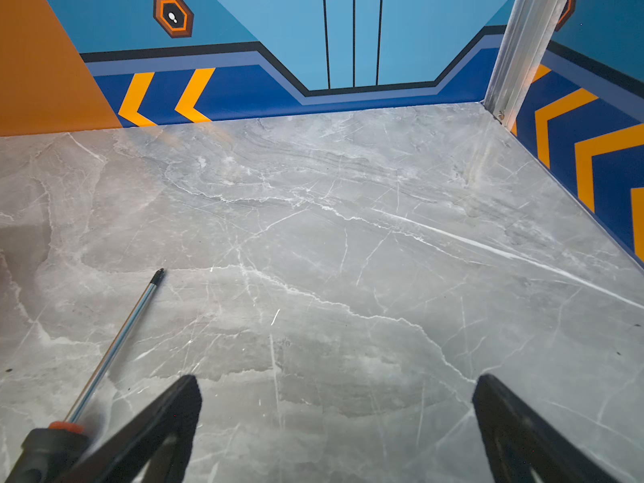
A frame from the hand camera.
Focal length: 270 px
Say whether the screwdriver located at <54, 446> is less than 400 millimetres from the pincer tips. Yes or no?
Yes.
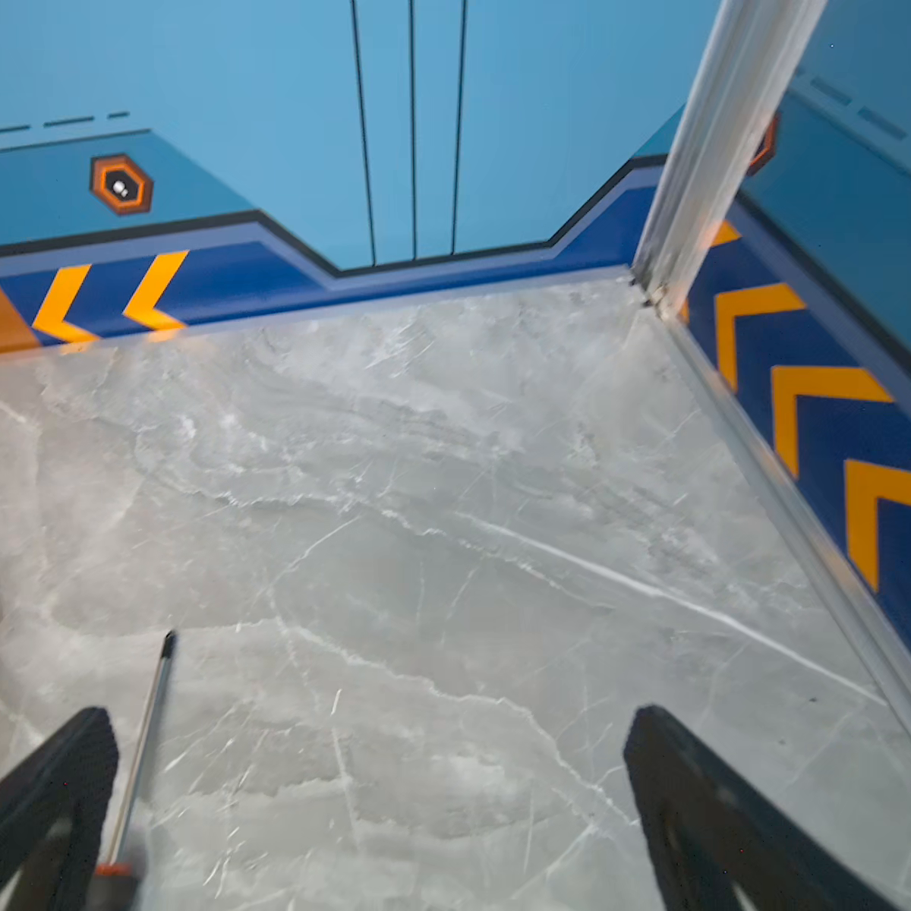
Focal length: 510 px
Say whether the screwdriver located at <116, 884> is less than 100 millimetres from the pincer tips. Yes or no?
No.
